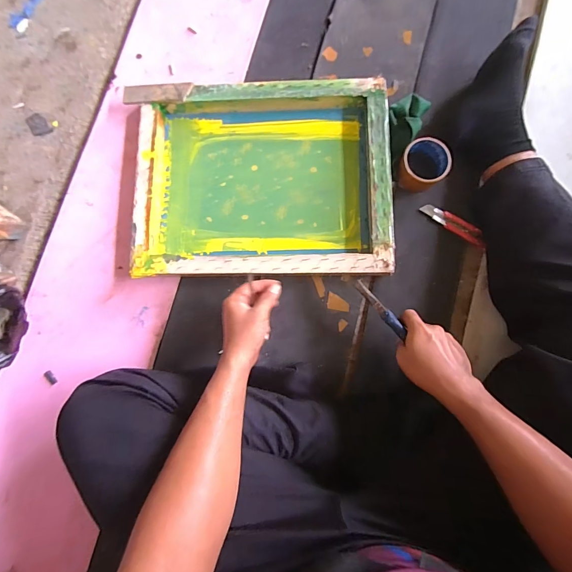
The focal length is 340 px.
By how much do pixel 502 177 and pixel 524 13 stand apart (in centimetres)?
38.3

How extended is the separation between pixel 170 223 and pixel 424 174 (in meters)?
0.480

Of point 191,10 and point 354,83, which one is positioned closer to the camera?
point 354,83

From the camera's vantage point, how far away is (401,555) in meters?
0.375

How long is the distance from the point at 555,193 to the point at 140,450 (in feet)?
2.343

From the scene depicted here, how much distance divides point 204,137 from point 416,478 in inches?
27.60

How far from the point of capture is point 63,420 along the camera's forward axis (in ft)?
1.553

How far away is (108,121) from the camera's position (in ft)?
2.248

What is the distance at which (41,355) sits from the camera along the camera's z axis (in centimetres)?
62.4

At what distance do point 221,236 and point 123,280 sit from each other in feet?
0.663

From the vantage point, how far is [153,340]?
2.068ft

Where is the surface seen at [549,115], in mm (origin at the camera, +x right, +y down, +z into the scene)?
(501, -325, 634)

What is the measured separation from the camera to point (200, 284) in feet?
2.126

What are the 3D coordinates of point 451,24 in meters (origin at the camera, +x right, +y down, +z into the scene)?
(0.328, -0.517, 0.655)

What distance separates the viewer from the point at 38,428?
2.025ft

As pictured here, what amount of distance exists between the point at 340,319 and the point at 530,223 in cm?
33.9

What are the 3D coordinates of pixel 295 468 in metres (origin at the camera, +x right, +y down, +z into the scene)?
(0.013, 0.259, 0.498)

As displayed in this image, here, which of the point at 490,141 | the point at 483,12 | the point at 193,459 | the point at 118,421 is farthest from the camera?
the point at 483,12

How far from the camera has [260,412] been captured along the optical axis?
1.709 ft

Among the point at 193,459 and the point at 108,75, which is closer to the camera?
the point at 193,459

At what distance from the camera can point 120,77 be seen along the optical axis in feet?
2.259

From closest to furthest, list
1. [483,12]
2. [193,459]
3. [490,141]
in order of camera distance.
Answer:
[193,459], [490,141], [483,12]
